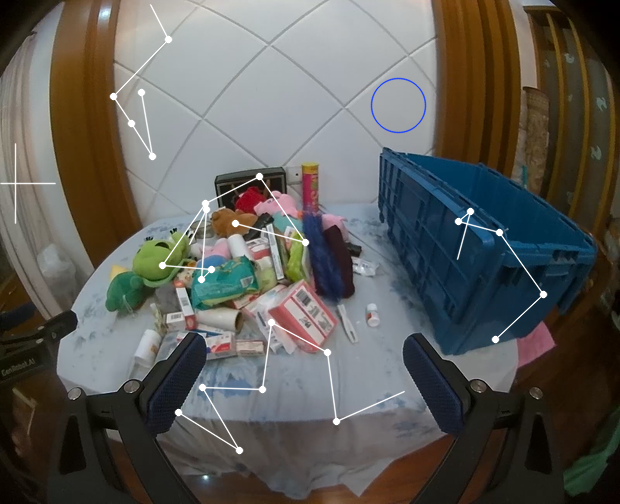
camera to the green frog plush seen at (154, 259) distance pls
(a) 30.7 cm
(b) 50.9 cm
(b) 50.9 cm

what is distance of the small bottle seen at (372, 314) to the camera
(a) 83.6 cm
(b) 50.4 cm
(b) 50.4 cm

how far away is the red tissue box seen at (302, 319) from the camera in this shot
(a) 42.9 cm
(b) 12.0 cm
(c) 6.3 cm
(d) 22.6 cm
(a) 42.9 cm

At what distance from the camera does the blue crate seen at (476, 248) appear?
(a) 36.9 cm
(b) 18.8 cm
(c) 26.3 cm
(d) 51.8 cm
(c) 26.3 cm

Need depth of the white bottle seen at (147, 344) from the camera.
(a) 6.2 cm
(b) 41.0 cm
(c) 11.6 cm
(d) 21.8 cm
(b) 41.0 cm

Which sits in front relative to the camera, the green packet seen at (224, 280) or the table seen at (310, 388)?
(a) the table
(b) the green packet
(a) the table

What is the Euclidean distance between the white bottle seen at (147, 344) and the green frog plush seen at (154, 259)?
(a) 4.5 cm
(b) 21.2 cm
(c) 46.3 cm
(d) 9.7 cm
(b) 21.2 cm

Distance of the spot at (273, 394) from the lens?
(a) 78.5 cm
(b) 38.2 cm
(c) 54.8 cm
(b) 38.2 cm

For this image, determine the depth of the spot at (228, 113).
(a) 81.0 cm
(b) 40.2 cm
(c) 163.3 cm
(a) 81.0 cm

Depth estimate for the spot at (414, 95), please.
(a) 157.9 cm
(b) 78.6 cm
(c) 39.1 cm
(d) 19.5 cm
(b) 78.6 cm

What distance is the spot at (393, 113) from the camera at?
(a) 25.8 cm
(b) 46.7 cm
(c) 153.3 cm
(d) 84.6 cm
(d) 84.6 cm

